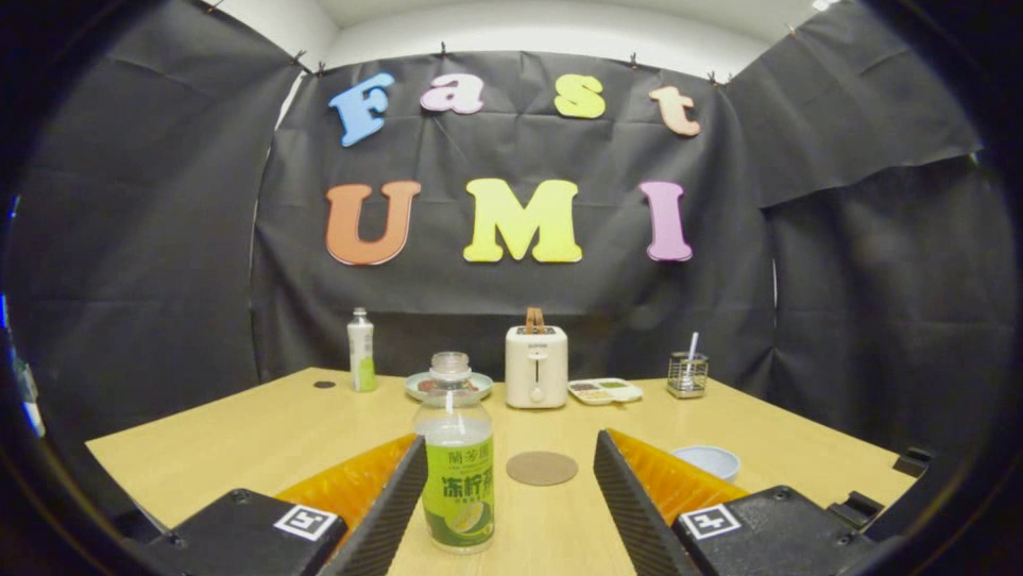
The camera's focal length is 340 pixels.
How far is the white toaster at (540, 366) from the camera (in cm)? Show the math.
Physical span ~ 12.4 cm
Edges: (505, 366), (566, 366)
Apparent span = 566 - 505 = 61 px
Depth = focal length * physical span / apparent span = 340 * 12.4 / 61 = 69.1 cm
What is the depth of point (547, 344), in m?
0.672
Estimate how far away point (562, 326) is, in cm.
98.2
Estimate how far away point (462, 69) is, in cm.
101.9
